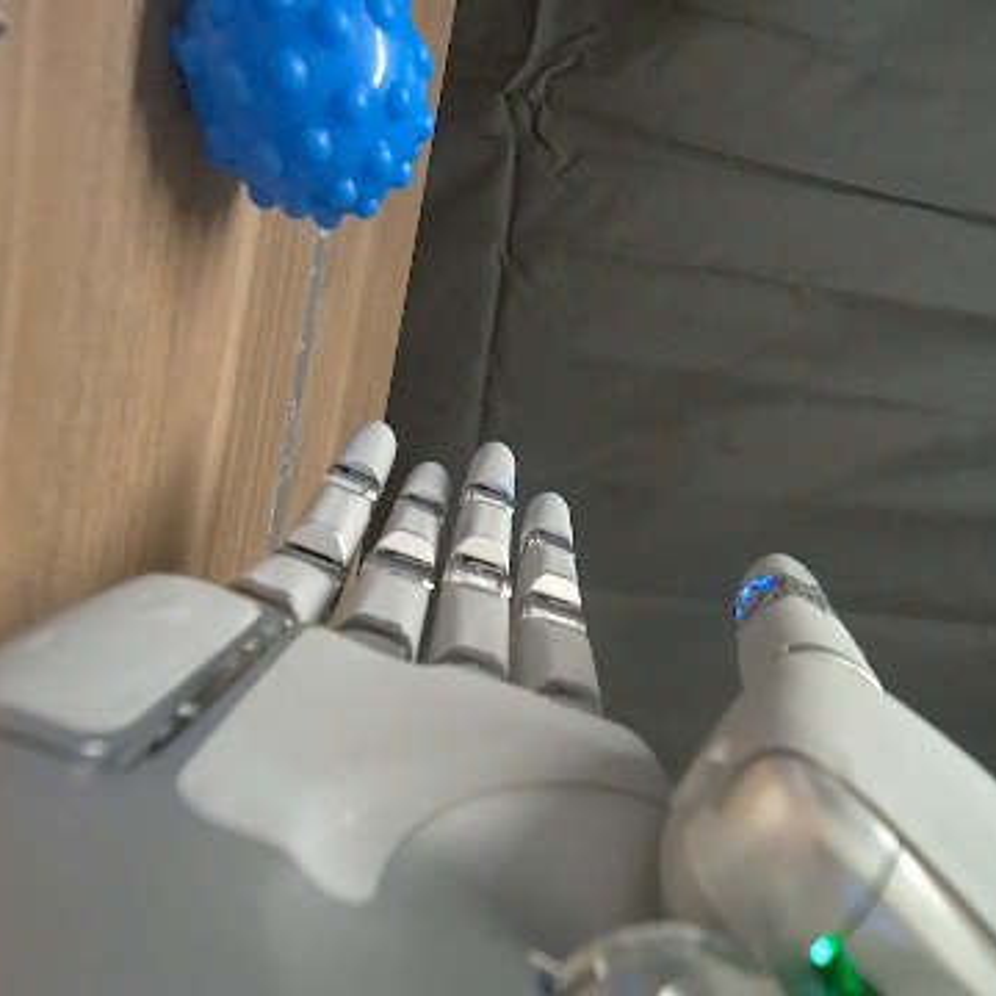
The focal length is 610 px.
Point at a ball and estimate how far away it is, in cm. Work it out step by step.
Position in the image: (308, 100)
Opposite edges: (197, 116), (432, 116)
Apparent span = 432 - 197 = 235 px
Actual span ≈ 5.6 cm
Depth = focal length × actual span / apparent span = 610 × 5.6 / 235 = 14.5 cm
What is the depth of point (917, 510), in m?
0.624
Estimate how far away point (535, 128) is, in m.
0.536
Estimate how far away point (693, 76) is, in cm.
54.3
